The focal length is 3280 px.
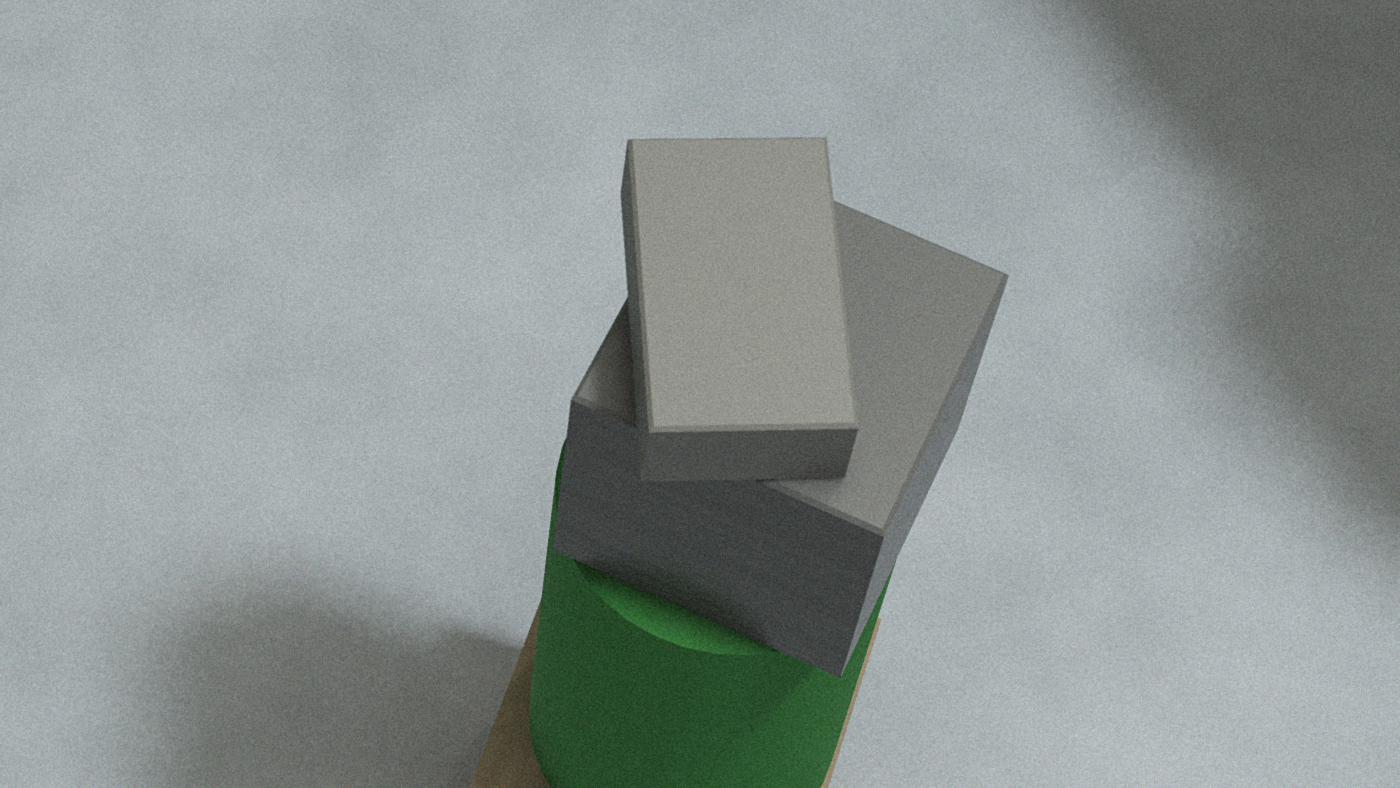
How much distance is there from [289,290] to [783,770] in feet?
0.539

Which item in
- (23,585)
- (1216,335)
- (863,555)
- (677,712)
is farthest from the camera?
(1216,335)

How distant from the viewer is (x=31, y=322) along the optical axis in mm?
574

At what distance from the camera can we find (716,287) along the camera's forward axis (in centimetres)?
38.3

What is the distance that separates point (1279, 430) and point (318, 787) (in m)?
0.183

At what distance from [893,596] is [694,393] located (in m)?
0.193

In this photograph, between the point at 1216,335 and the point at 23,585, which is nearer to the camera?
the point at 23,585

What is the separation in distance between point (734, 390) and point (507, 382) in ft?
0.668

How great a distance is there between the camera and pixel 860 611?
15.82 inches

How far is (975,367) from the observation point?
41.8 centimetres

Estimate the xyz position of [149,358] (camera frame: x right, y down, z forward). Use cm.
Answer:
(-9.6, -0.6, 57.2)

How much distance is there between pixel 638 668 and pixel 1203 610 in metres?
0.167

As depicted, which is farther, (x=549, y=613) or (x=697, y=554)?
(x=549, y=613)

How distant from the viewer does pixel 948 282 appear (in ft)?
1.319

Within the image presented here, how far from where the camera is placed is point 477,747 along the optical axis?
54.2 cm

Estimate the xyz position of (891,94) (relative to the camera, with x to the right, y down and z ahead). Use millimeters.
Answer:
(36, -56, 615)

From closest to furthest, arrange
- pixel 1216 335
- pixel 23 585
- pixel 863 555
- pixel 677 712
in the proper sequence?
1. pixel 863 555
2. pixel 677 712
3. pixel 23 585
4. pixel 1216 335

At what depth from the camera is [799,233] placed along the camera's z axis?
0.388 metres

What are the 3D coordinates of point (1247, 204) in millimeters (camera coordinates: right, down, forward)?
(102, -35, 610)

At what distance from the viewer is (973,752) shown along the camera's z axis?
55.0 cm

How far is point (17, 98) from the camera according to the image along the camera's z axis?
59.6cm

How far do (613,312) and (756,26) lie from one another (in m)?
0.070
